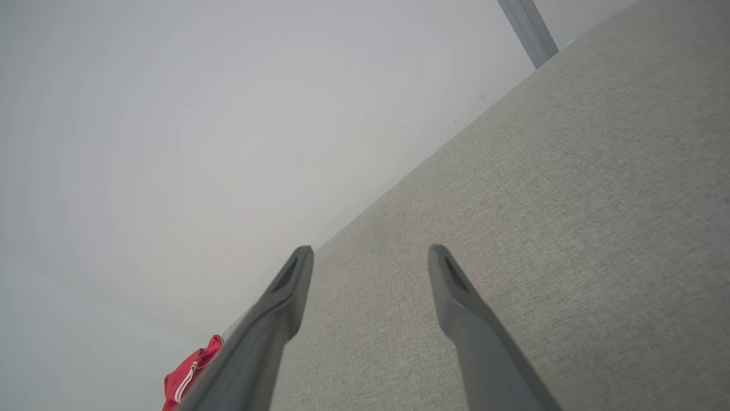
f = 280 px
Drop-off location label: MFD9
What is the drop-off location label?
MFD9

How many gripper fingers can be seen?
Two gripper fingers can be seen.

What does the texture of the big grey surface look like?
It has a fine, speckled, fabric-like texture.

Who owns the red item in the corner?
Can't tell from the photo.

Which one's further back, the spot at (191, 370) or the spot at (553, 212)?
The spot at (191, 370).

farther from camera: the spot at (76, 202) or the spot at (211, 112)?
The spot at (76, 202).

